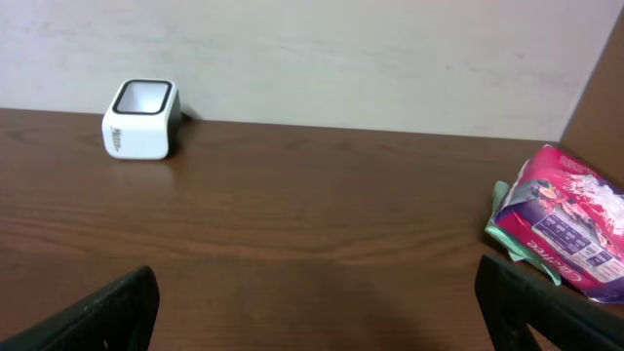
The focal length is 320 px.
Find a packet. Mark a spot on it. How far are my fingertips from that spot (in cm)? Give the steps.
Where the fingertips would meet: pixel (308, 290), depth ~ 9.5 cm
Packet: pixel (571, 226), depth ~ 28.3 cm
Forward = object depth - fingertip depth = 28.3 - 9.5 = 18.8 cm
Right of the fingertips ~ 23.7 cm
Down from the fingertips ~ 1.3 cm
Distance = sqrt(forward**2 + right**2 + down**2) = sqrt(18.8**2 + 23.7**2 + 1.3**2) = 30.3 cm
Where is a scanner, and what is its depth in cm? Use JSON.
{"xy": [143, 119], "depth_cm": 42.0}
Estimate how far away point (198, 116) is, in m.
0.58
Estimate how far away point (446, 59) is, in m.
0.55
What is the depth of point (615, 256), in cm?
27.1
